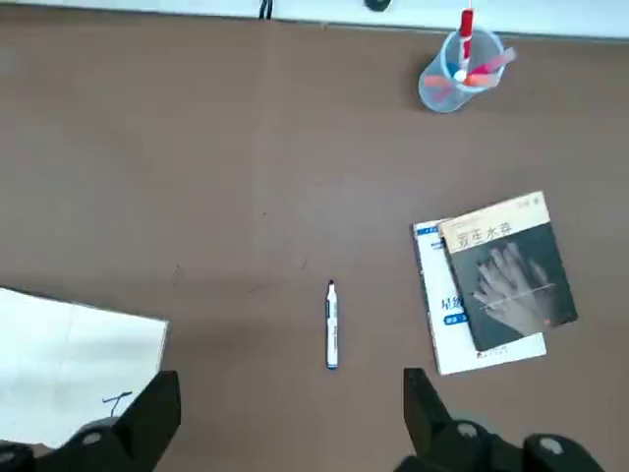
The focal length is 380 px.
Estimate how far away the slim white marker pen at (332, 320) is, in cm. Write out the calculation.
Physical size: about 13.5 cm
Opposite edges: (332, 280), (332, 369)
Size in the image = 369 - 280 = 89 px
Depth = focal length * physical size / size in the image = 380 * 13.5 / 89 = 57.6 cm
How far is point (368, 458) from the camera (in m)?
0.59
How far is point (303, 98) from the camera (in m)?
0.60
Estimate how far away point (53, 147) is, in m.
0.58
